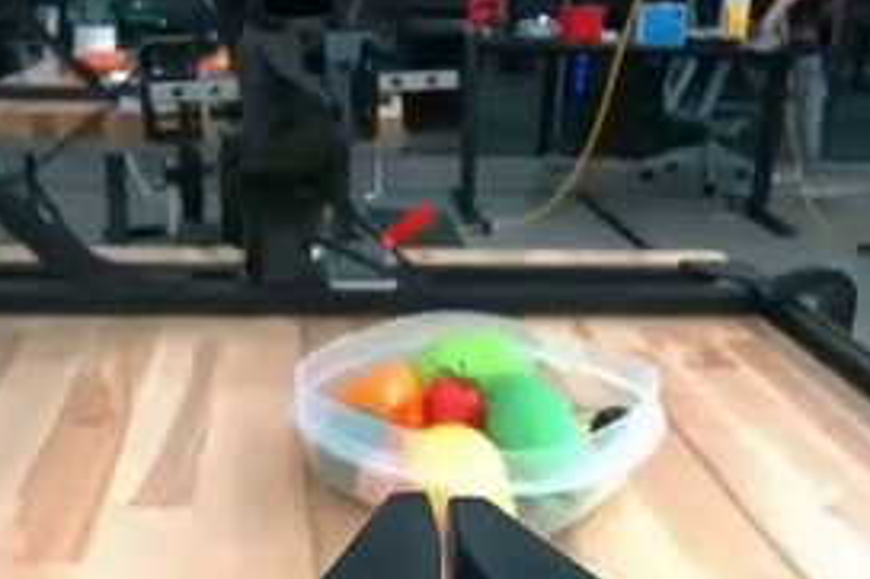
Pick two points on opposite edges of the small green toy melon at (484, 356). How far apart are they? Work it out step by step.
Physical size ≈ 6.1 cm
Endpoints: (414, 367), (525, 351)
Size in pixels = √((525 - 414)² + (367 - 351)²) = 112 px
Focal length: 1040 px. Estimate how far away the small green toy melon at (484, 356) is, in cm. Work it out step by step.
Depth = focal length · physical size / size in pixels = 1040 · 6.1 / 112 = 56.6 cm
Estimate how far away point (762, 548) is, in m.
0.47
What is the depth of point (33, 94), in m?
1.75
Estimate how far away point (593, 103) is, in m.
4.56
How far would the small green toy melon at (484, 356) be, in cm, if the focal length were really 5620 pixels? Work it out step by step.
Depth = focal length · physical size / size in pixels = 5620 · 6.1 / 112 = 306.1 cm
